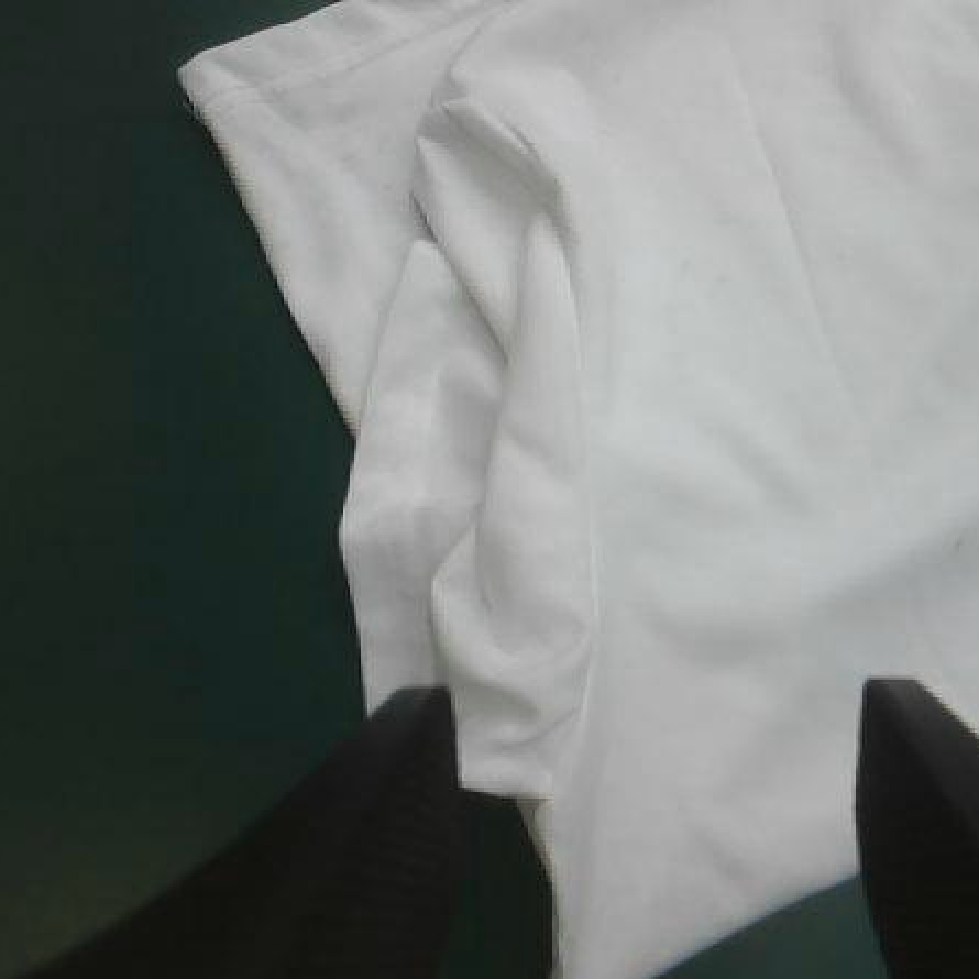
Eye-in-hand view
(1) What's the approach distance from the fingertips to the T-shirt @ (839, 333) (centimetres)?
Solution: about 24.3 centimetres
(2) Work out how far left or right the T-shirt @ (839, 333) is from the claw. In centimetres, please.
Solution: 6.1 centimetres right
